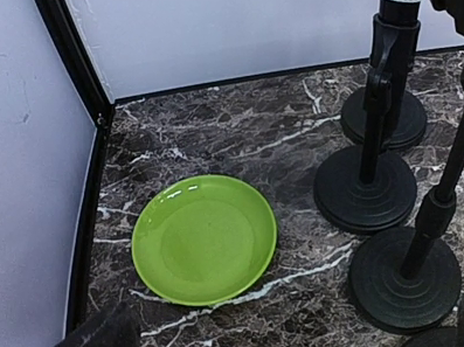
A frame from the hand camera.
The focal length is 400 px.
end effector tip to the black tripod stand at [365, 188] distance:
32.6 cm
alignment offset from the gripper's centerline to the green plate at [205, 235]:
left: 8.8 cm; down: 18.8 cm
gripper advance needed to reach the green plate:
24.9 cm
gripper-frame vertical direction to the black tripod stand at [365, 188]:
down
